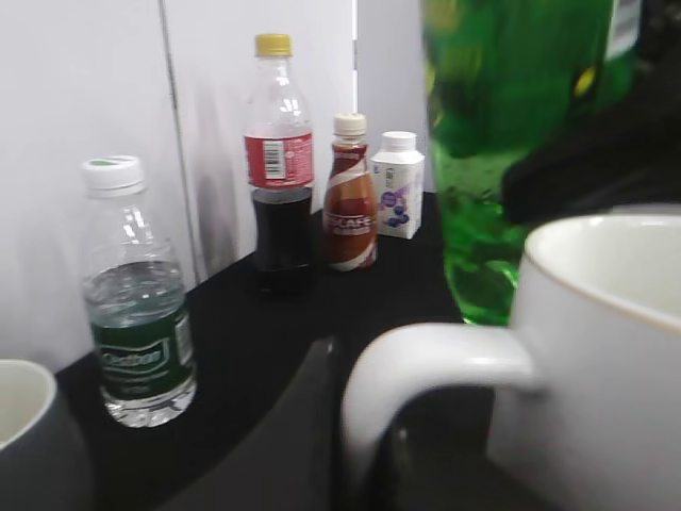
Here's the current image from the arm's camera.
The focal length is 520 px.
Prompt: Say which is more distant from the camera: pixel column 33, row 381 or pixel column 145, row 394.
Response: Pixel column 145, row 394, it's more distant.

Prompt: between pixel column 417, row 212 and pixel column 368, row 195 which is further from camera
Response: I'd go with pixel column 417, row 212.

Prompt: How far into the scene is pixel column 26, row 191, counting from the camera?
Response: Roughly 36.1 centimeters from the viewpoint.

